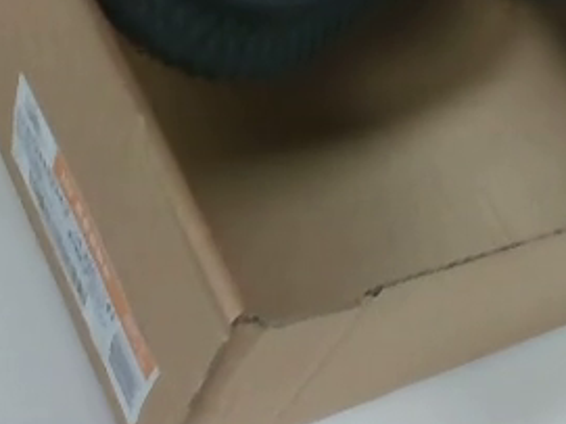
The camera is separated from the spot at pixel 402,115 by fifty centimetres.
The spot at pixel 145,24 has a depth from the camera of forty centimetres.
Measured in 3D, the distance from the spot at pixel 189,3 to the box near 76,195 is seven centimetres.
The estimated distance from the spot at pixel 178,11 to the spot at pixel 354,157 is twelve centimetres.
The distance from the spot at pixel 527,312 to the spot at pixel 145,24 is sixteen centimetres.
